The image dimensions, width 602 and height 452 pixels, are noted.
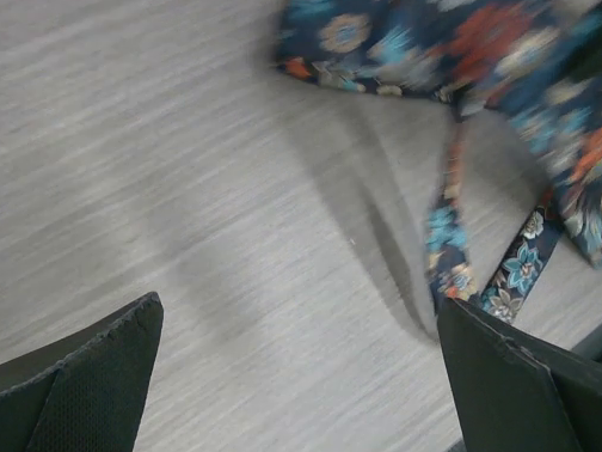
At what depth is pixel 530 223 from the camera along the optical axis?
14.74 inches

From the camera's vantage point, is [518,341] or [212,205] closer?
[518,341]

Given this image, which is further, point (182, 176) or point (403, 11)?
point (182, 176)

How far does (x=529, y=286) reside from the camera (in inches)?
14.45

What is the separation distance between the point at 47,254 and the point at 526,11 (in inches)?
11.48

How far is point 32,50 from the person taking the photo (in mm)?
287

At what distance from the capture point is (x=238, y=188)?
31.5 cm

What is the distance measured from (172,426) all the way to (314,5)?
0.274 m

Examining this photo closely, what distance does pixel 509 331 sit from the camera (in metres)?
0.107

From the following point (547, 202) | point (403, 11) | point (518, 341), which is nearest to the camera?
point (518, 341)

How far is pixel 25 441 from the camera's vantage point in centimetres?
7.5

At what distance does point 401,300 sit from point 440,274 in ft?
0.116

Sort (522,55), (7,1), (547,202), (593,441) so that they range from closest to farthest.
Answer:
(593,441), (522,55), (7,1), (547,202)

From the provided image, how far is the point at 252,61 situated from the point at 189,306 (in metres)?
0.170

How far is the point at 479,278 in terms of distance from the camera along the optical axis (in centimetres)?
36.0

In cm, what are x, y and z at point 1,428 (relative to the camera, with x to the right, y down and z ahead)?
(-4.4, 3.0, 6.9)

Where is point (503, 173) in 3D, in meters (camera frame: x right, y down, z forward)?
(0.163, -0.042, 0.375)

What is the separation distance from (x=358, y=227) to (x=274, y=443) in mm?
158

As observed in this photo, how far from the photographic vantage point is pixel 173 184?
0.303 m

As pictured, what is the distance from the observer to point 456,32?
0.242 meters

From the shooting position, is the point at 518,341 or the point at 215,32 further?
the point at 215,32

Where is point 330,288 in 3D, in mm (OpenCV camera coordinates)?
(20, 44, 326)

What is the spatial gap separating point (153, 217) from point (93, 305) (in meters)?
0.064
